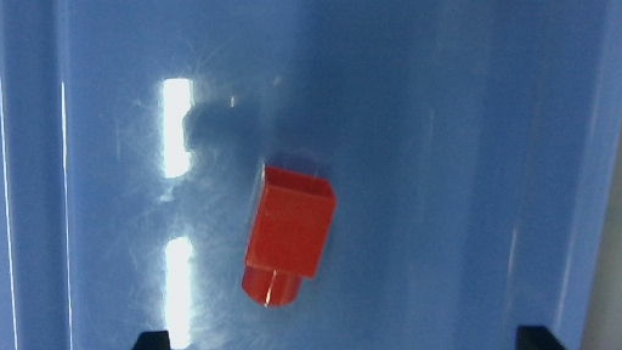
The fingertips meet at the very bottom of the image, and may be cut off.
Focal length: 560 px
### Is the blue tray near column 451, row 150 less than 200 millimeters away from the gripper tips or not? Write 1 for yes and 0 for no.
1

